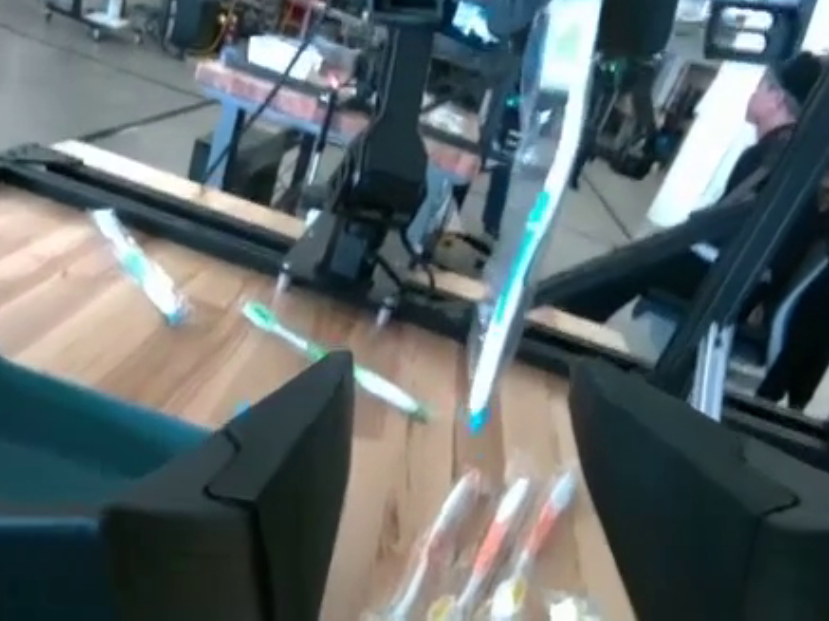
**Do I correct left or right to get aligned with the toothbrush at (378, 386)?**
left

**I'd like the distance from the camera to the toothbrush at (378, 386). Report lengths in cm. Digits only.**
52.1

